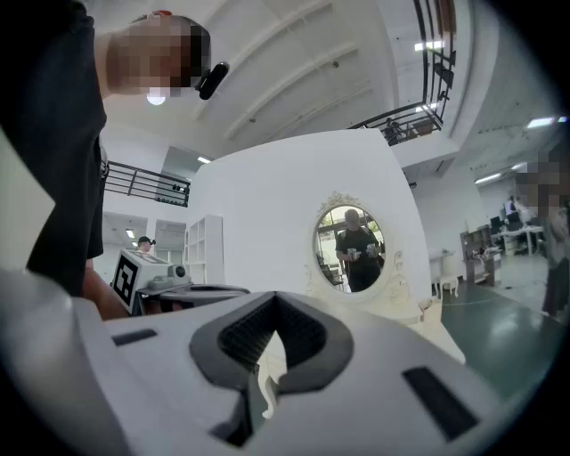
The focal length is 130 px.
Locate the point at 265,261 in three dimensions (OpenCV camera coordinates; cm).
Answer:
(-14.9, 31.0, 119.5)

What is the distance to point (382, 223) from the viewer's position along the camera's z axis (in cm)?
68.5

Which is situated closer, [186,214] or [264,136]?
[186,214]

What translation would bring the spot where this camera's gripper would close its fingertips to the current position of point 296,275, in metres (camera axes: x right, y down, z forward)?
(0.112, 0.315, 0.880)

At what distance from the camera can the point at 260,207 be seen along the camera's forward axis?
1.341 m

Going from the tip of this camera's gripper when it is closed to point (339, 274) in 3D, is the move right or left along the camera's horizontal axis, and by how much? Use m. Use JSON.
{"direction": "right", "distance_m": 0.384}

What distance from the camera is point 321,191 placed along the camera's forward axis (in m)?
0.962

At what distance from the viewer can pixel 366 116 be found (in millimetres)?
2848

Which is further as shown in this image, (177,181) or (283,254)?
(177,181)

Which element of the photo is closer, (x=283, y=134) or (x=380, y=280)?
(x=380, y=280)

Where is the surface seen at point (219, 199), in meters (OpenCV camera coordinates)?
(-0.972, -0.438, 1.954)

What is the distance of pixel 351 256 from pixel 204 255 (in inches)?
65.88

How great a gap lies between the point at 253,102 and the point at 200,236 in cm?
449.5

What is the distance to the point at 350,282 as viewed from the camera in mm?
766

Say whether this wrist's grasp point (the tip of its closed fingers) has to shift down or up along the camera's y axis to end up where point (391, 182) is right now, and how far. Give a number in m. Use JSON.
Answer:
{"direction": "up", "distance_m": 0.334}

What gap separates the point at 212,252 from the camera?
163.1 cm

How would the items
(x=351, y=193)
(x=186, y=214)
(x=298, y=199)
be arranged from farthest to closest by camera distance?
(x=186, y=214) → (x=298, y=199) → (x=351, y=193)

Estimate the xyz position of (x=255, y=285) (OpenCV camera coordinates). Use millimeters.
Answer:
(-264, 567, 1239)

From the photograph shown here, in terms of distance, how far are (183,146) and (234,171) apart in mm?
3660

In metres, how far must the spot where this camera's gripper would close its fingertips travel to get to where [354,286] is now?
0.849

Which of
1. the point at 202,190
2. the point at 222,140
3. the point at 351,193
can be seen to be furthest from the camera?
the point at 222,140

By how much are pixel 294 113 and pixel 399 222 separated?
4.949m

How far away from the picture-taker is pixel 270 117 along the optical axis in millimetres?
3825

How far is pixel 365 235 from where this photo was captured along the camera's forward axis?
75.3 centimetres

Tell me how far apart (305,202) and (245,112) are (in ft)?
15.364

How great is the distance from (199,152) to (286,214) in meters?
4.680

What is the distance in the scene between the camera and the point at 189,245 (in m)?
2.016
